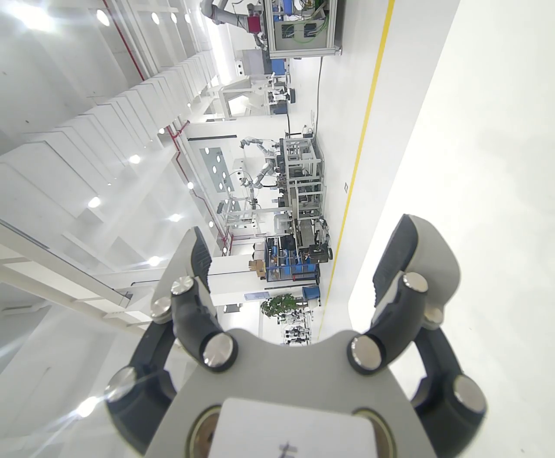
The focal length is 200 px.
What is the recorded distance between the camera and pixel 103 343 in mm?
4031

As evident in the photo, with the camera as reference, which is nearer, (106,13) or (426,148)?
(426,148)

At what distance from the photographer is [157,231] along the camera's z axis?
5248 millimetres

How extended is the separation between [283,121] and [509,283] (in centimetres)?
618.7

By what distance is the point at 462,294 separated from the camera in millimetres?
263

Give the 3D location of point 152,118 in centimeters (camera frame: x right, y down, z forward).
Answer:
(-274.1, -185.1, 372.6)

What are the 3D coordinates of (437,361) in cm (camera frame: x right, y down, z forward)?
(5.1, 5.3, 6.9)

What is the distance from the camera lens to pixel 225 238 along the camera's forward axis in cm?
675.1

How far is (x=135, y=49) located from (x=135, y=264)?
183.00 inches

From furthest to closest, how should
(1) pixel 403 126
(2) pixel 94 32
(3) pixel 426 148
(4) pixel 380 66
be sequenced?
1. (2) pixel 94 32
2. (4) pixel 380 66
3. (1) pixel 403 126
4. (3) pixel 426 148

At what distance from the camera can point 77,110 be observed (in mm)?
3110

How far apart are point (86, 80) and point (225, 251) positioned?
5.15 m

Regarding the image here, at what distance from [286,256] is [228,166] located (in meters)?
3.42

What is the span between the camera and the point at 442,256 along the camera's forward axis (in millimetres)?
79

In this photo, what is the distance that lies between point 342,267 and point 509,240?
343.4 cm

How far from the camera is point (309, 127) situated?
14.978 feet

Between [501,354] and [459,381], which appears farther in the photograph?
[501,354]

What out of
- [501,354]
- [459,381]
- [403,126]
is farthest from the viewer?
[403,126]

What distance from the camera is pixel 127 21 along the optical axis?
3543 millimetres

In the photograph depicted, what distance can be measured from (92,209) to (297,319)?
593.6 cm

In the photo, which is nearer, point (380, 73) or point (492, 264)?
point (492, 264)

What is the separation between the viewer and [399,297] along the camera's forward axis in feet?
0.23

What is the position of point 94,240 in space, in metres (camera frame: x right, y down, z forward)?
(-3.710, 0.482, 3.591)
